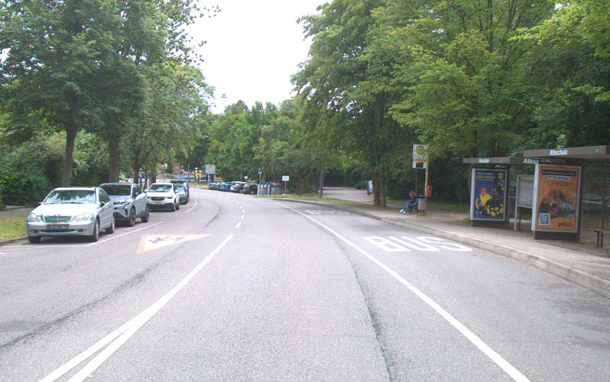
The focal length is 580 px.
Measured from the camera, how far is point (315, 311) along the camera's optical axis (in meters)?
7.22

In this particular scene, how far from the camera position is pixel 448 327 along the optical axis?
6.47 m

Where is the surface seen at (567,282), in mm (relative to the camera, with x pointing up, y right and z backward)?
(-1407, 4241, -9335)

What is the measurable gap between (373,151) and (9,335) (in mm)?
34500

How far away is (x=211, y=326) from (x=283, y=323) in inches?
32.3

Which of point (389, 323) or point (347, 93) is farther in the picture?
point (347, 93)

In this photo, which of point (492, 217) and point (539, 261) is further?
point (492, 217)

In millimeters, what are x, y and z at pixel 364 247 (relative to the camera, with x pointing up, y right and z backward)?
(-1339, 1488, -14403)

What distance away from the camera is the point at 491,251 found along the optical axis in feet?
44.6

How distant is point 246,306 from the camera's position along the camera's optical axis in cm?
758

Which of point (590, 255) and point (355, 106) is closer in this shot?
point (590, 255)

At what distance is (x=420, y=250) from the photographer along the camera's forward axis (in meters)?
13.8

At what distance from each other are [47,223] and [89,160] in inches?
1054

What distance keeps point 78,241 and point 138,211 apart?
6795mm

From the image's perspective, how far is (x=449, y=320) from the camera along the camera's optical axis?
676 cm

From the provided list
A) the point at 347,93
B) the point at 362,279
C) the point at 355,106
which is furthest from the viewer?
the point at 355,106

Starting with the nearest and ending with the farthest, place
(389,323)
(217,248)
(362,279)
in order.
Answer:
1. (389,323)
2. (362,279)
3. (217,248)

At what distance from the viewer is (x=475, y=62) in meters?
22.7

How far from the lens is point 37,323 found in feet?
22.1

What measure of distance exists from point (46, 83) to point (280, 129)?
4732 cm

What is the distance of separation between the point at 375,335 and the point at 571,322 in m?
2.38

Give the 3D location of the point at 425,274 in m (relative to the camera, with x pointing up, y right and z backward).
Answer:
(-1.38, 2.11, -10.14)

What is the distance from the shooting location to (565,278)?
9.74 metres
